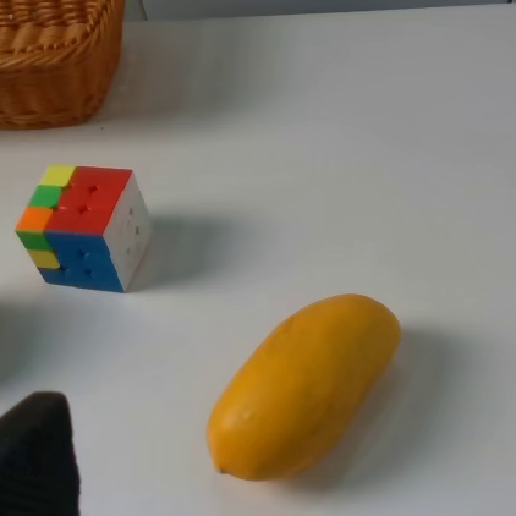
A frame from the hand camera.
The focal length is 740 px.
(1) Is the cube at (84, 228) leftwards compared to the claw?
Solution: Yep
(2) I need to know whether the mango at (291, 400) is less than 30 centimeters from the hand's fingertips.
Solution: Yep
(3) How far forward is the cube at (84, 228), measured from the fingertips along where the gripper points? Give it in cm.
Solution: 30.2 centimeters
